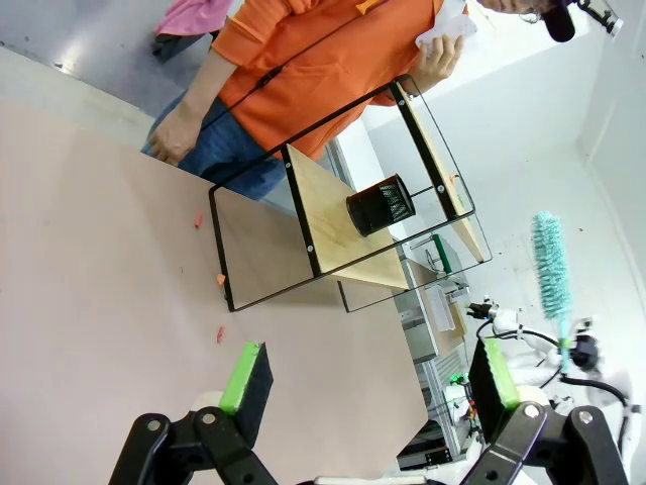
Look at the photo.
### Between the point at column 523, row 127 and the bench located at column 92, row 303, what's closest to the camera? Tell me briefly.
The bench located at column 92, row 303 sits closer.

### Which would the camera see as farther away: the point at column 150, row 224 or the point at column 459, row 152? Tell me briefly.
The point at column 459, row 152 is farther.

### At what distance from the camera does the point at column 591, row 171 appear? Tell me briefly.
The depth is 2.92 meters.

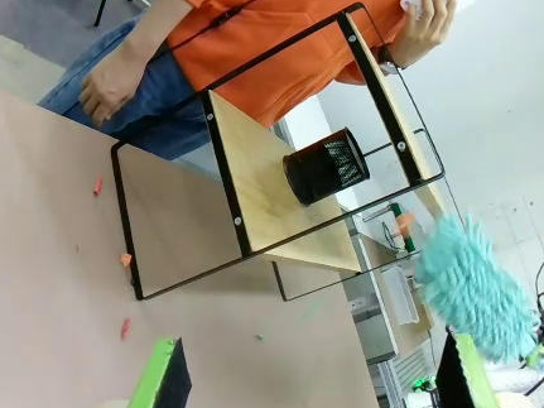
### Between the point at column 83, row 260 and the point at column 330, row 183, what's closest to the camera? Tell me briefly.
The point at column 83, row 260 sits closer.

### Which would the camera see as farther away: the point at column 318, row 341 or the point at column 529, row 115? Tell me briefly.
The point at column 529, row 115 is farther.

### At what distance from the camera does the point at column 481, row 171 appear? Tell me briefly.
The depth is 3.49 meters.

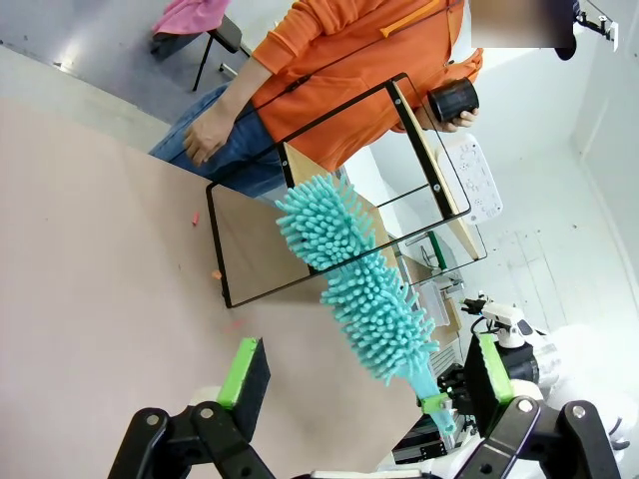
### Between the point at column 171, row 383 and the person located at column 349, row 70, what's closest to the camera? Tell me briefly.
The point at column 171, row 383 sits closer.

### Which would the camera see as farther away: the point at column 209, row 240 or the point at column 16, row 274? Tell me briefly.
The point at column 209, row 240 is farther.

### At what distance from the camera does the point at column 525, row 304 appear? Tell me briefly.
The depth is 3.17 meters.

